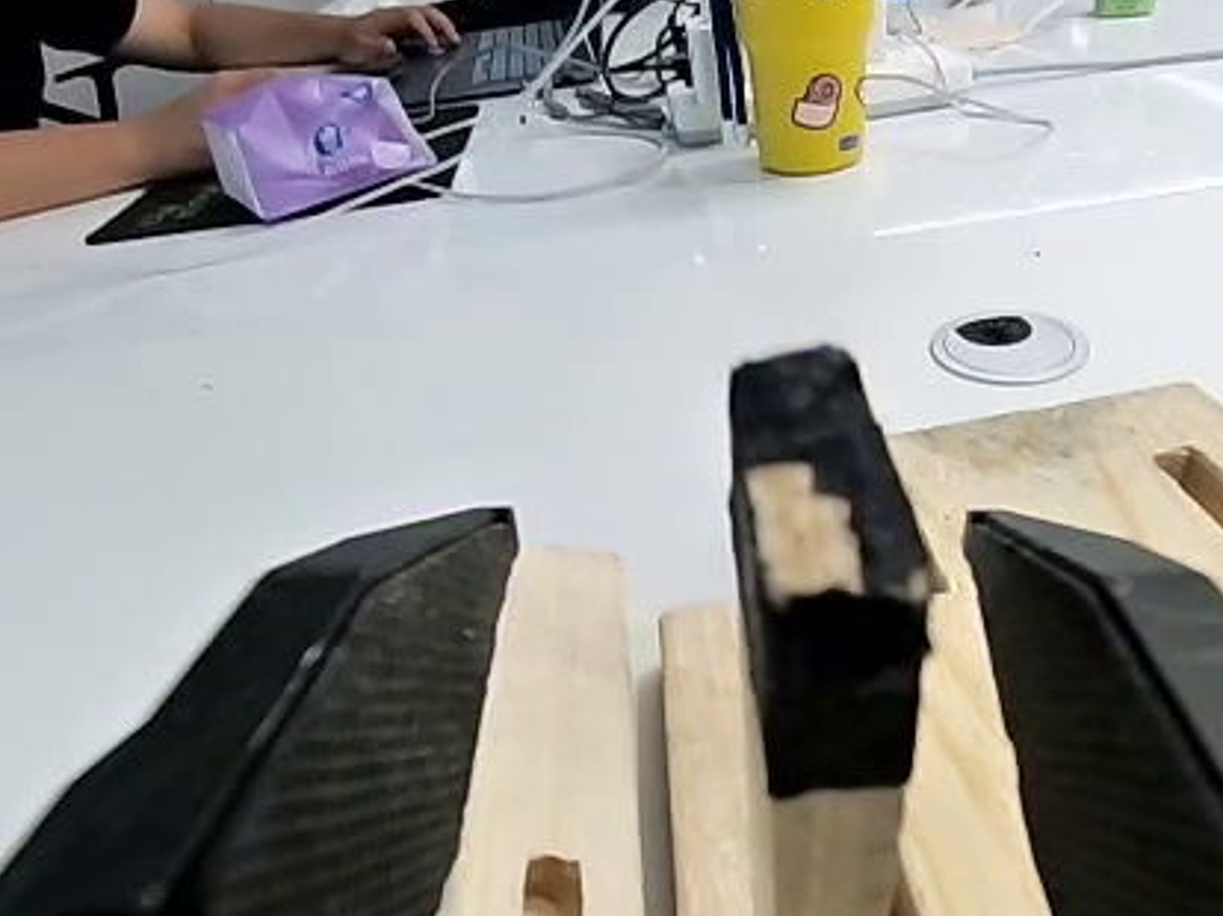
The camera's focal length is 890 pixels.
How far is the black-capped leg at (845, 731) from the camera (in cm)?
6.7
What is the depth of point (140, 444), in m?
0.36
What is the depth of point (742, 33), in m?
0.55
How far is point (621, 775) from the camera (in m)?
0.18
